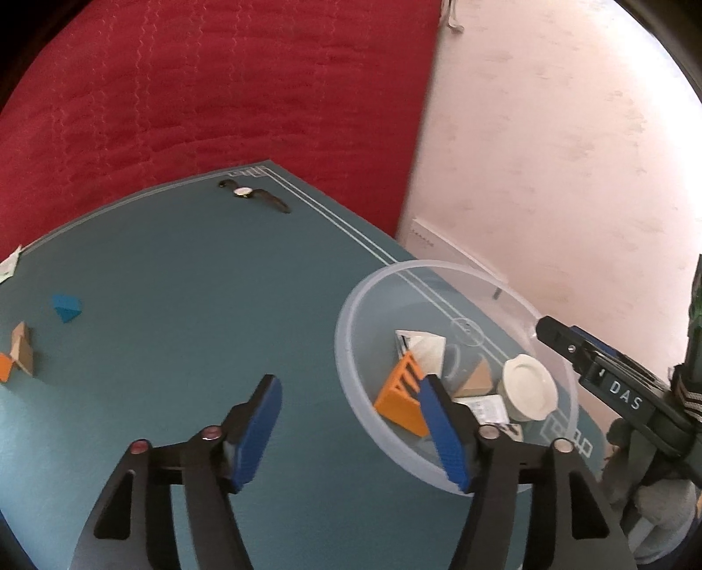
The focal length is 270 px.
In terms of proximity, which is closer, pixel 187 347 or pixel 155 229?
pixel 187 347

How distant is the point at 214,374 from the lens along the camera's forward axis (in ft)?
0.586

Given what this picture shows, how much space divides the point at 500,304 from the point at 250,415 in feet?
0.896

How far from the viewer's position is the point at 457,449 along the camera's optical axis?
0.230 feet

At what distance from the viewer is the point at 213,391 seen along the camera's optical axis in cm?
16.9

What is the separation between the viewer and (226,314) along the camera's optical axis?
0.220 meters

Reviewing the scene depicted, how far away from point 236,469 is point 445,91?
3.171ft

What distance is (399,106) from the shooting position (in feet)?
2.061

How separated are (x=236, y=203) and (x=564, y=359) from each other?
1.547 feet

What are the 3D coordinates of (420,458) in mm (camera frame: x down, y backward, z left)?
(81, -126, -37)

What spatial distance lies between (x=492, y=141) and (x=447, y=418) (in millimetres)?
797

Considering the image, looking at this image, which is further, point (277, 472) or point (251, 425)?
point (277, 472)

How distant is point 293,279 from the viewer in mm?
267

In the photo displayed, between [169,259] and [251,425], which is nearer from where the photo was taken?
[251,425]

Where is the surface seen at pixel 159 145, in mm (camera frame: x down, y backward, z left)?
(-323, -364, 384)

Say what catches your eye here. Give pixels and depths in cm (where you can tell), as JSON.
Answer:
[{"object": "clear plastic bowl", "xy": [351, 333]}, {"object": "teal table", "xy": [176, 307], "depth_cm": 21.5}]

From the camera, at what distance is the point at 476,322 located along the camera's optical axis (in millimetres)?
262

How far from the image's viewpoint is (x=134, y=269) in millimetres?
239
